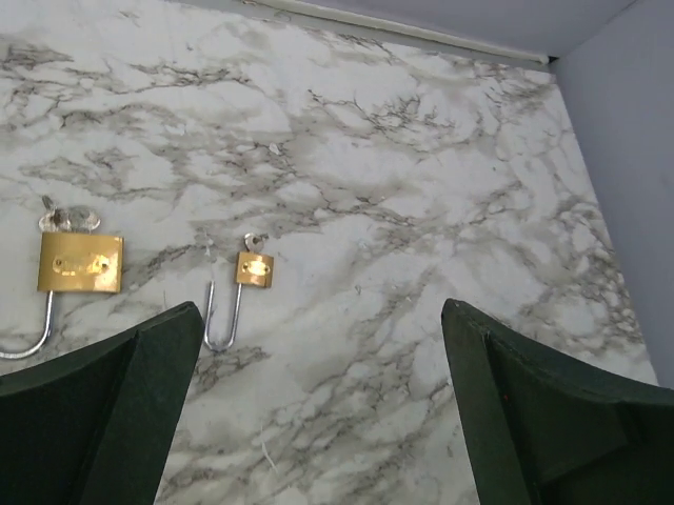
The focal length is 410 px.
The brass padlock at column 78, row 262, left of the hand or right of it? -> left
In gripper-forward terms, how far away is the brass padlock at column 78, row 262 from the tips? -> 9.1 centimetres
